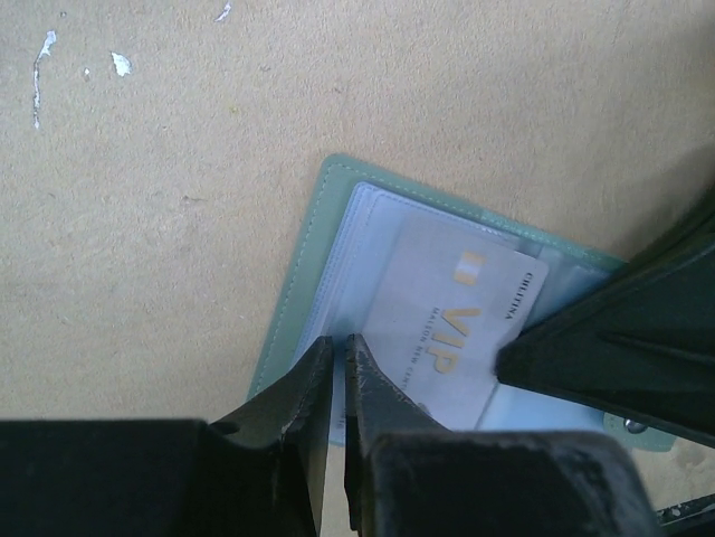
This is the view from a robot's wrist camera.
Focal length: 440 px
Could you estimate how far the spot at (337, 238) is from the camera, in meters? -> 0.153 meters
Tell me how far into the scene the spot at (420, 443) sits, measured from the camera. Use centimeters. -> 3.2 centimeters
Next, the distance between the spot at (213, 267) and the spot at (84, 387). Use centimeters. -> 6.6 centimeters
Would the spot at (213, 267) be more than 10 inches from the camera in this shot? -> no
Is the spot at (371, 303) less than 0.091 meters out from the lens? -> no
